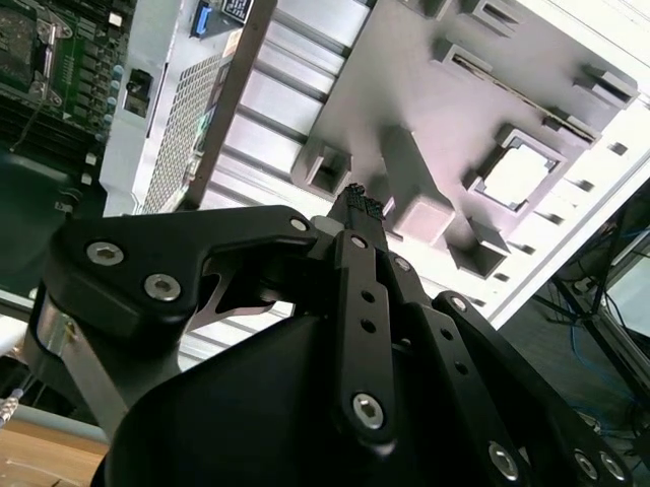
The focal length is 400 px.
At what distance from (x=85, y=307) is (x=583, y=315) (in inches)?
50.23

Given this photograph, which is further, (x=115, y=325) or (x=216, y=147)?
(x=216, y=147)

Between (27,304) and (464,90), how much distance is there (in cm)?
34.4

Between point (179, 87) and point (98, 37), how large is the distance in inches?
6.16

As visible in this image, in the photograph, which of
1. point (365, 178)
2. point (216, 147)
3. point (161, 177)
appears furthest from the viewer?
point (365, 178)

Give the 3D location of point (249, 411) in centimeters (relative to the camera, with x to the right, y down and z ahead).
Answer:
(-1.1, 2.6, 6.2)

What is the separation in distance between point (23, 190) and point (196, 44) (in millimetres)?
225

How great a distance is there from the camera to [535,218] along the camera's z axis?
39.1 cm

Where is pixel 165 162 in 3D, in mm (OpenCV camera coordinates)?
(-95, -47, 241)

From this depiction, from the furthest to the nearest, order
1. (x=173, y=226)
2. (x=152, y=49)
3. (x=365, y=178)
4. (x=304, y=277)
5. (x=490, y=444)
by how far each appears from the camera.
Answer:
1. (x=365, y=178)
2. (x=152, y=49)
3. (x=304, y=277)
4. (x=173, y=226)
5. (x=490, y=444)

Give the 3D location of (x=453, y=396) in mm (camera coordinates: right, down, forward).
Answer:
(24, 29, 75)

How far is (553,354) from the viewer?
1635 mm

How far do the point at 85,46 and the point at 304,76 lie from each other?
0.17 metres

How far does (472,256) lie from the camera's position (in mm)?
400

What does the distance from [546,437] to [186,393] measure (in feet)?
0.24

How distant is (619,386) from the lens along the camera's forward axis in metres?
1.72

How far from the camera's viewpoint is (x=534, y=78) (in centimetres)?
31.7

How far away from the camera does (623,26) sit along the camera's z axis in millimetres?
300

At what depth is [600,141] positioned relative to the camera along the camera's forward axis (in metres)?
0.35

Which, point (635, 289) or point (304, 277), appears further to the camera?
point (635, 289)

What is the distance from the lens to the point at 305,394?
2.75 inches

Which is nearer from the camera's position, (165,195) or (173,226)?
(173,226)

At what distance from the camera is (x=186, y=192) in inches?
14.21
